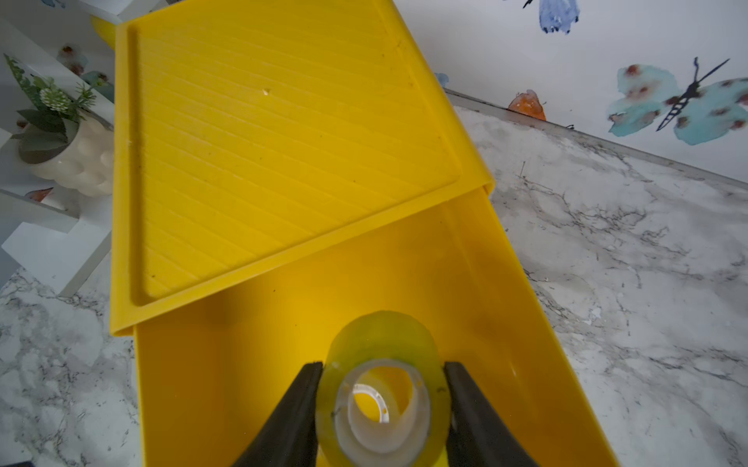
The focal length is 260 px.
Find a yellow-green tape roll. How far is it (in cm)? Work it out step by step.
Position in the image: (383, 362)
Edge pixels: (318, 388), (448, 388)
Apparent size = 448 - 318 = 130 px
True size: about 3.8 cm
Distance = focal length * true size / apparent size = 260 * 3.8 / 130 = 7.6 cm
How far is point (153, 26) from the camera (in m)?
0.177
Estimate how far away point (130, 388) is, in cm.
32.3
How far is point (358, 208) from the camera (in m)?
0.122
